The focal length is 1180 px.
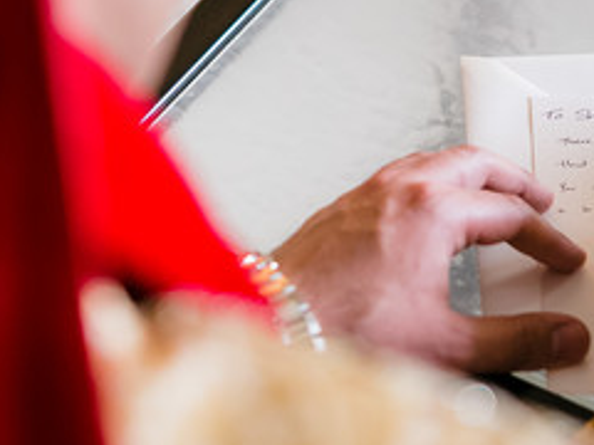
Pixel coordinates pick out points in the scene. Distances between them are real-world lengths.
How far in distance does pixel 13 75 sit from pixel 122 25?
0.07 meters

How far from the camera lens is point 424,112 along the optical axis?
2.51 feet

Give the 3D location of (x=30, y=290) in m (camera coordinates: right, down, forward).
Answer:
(-0.06, 0.02, 0.27)

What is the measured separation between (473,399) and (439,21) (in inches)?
12.0

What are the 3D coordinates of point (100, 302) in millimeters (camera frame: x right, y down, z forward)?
(-51, 21, 302)

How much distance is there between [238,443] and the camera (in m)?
0.28

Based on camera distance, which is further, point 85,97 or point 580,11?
point 580,11

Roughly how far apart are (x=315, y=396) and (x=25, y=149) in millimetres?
90

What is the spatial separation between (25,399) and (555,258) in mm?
414

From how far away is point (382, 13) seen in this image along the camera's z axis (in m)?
0.82

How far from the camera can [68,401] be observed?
265mm

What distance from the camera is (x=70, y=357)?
27 cm

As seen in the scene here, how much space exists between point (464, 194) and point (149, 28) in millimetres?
298

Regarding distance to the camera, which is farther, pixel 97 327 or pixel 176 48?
pixel 176 48

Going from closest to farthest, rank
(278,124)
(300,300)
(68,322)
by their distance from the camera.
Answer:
1. (68,322)
2. (300,300)
3. (278,124)

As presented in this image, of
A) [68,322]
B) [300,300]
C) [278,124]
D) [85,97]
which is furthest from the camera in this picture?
[278,124]

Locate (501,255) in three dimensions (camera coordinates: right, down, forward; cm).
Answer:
(11, 2, 66)

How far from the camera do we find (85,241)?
1.05ft

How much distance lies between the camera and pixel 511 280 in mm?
648

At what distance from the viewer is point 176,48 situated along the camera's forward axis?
79 cm

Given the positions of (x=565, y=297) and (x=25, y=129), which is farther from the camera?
(x=565, y=297)

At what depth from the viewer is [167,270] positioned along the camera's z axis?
38 centimetres

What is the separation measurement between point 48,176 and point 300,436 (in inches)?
3.3
